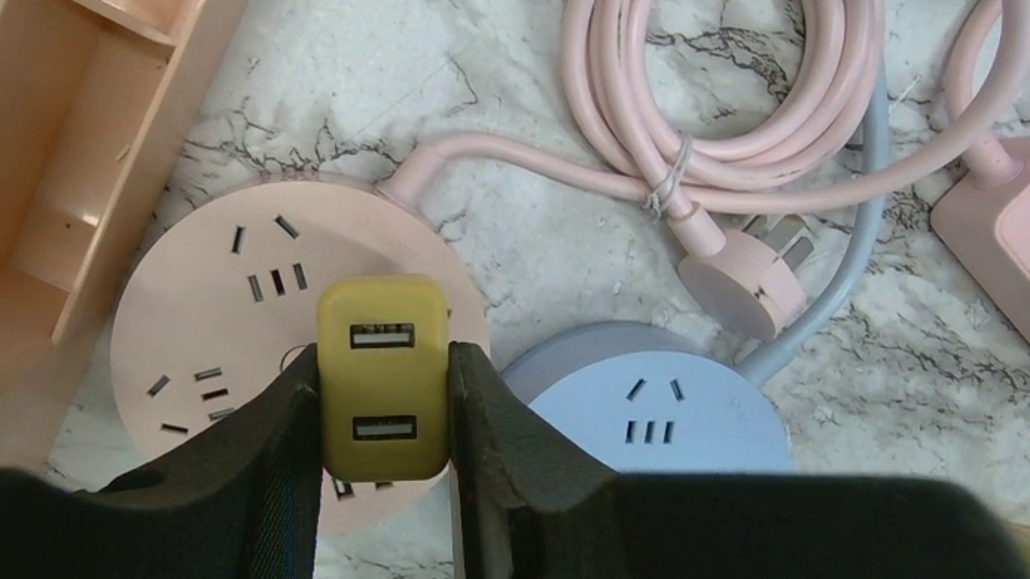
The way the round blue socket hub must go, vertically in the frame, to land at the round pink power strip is up.
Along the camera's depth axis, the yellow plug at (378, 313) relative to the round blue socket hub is closer.
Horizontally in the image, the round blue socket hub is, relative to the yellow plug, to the right.
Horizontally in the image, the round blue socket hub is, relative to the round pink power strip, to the right.
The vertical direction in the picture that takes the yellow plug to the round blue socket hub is down.
